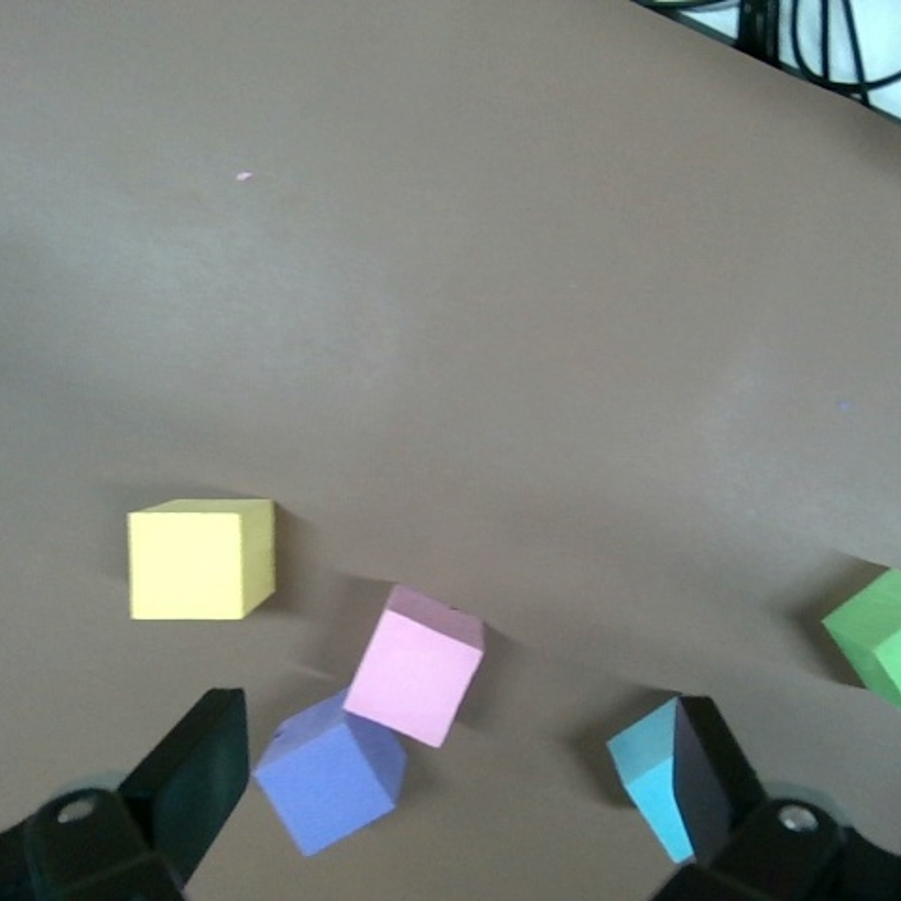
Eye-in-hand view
Q1. Suppose the picture is mirrored top-to-bottom. Is the purple foam cube at <333, 768> then to the left or right of the light blue block at <641, 749>?
A1. left

Q2. Suppose a camera move to centre the light blue block at <641, 749> is too large. Which side of centre will the light blue block at <641, 749> end up on, right or left?
A2. left

